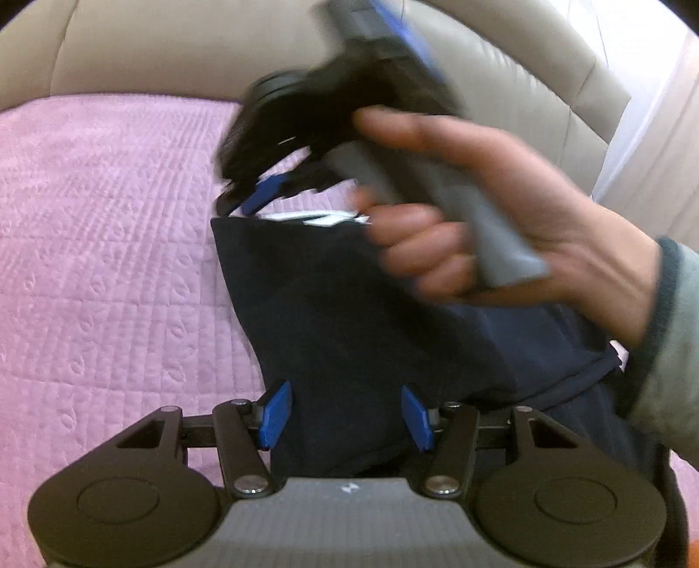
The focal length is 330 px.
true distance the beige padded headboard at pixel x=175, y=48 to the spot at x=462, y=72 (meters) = 0.581
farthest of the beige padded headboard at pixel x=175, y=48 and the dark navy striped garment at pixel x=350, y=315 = beige padded headboard
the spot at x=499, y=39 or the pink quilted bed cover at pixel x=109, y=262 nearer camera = pink quilted bed cover at pixel x=109, y=262
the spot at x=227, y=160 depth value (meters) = 0.147
